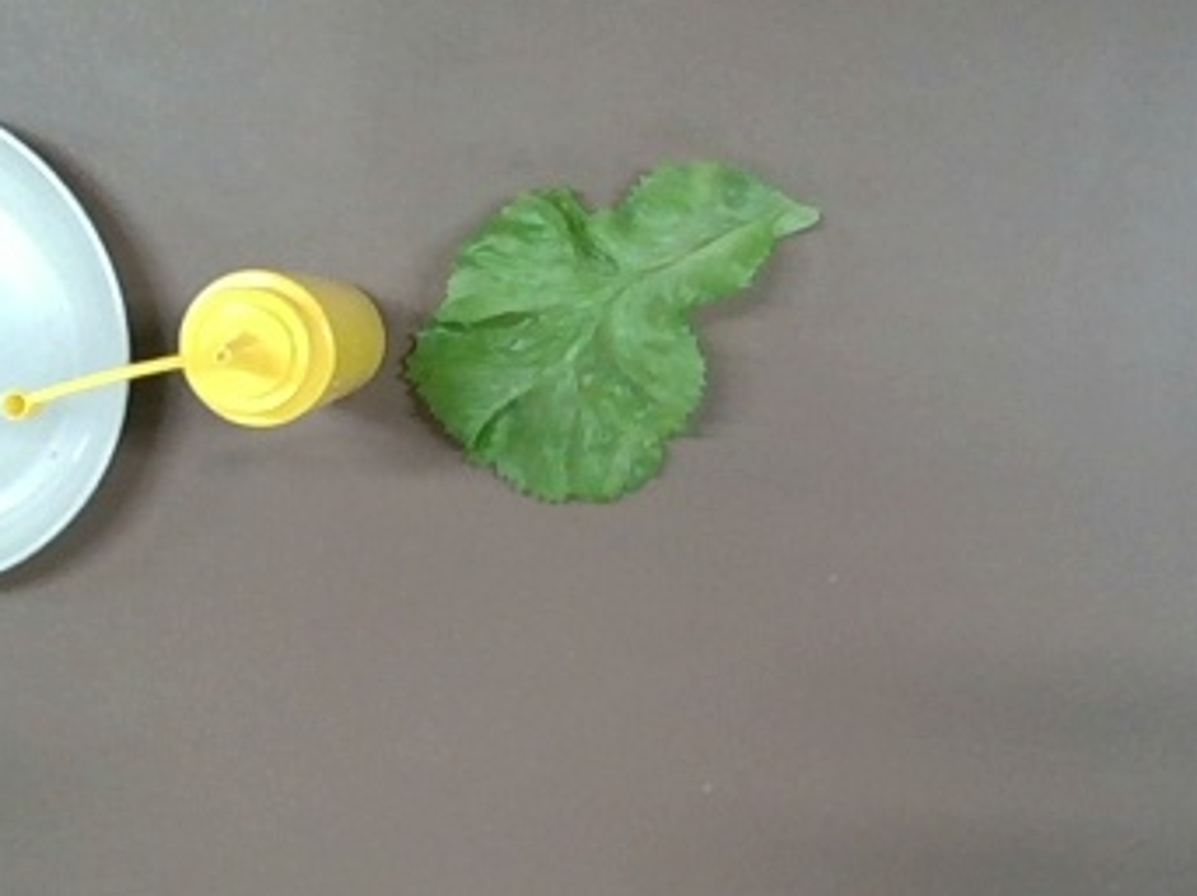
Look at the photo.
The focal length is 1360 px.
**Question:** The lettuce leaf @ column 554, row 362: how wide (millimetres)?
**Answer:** 105 mm.

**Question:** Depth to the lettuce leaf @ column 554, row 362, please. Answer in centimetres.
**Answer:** 54.3 cm.

